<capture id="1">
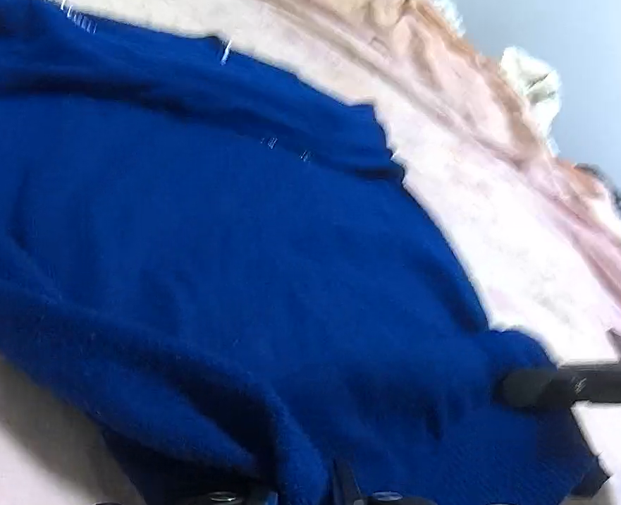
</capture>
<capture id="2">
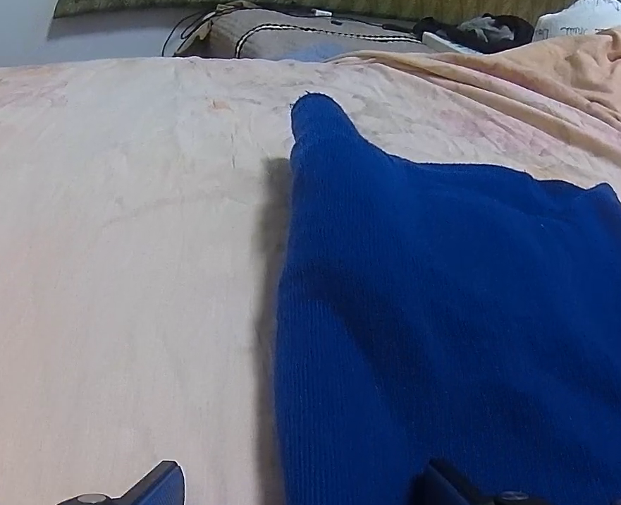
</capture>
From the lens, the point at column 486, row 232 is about 24 cm away.
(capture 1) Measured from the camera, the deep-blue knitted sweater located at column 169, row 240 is 24 cm away.
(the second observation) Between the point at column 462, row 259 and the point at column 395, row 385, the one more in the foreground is the point at column 395, row 385.
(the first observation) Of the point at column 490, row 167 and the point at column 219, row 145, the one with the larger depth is the point at column 490, row 167.
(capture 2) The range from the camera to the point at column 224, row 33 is 110 cm.
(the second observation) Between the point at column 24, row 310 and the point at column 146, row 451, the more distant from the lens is the point at column 24, row 310.
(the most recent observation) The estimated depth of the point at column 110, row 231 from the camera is 27 cm.
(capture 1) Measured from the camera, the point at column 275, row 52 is 59 cm away.
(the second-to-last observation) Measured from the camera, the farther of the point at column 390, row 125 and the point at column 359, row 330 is the point at column 390, row 125.
